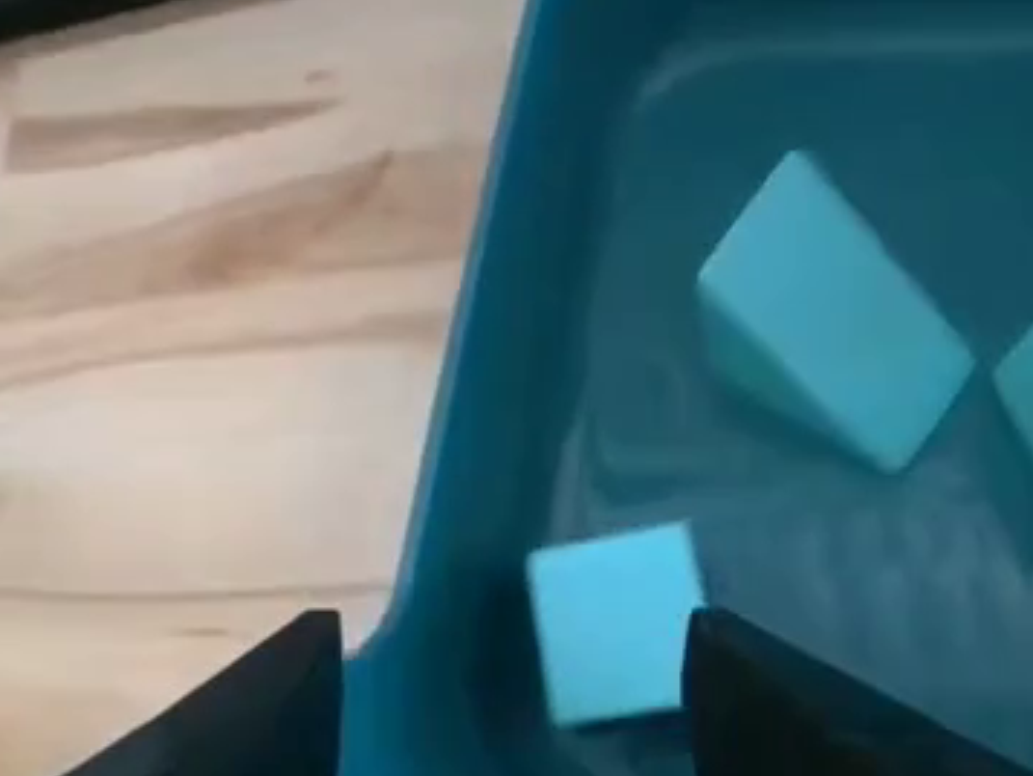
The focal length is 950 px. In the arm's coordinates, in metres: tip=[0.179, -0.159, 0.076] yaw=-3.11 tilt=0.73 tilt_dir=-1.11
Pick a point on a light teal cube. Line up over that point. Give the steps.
Light teal cube: pixel (617, 586)
Going straight down, the gripper lands at: (612, 698)
Error right in the image: about 0.002 m
Error up in the image: about 0.020 m
Image right, in the arm's axes = (cos(yaw), sin(yaw)) = (cos(-3.11), sin(-3.11)) = (-1.000, -0.032)
Image up, in the arm's axes = (-sin(yaw), cos(yaw)) = (0.032, -1.000)
Move = error right * image right + error up * image up = 0.002 * (-1.000, -0.032) + 0.020 * (0.032, -1.000) = (-0.001, -0.020) m
Target = tip + move = (0.179, -0.159) + (-0.001, -0.020) = (0.178, -0.179) m
Length of the move = sqrt((-0.001)^2 + (-0.020)^2) = 0.02002 m
Lined up before moving (within 0.02 m)? 0.02002 >= 0.02, so no
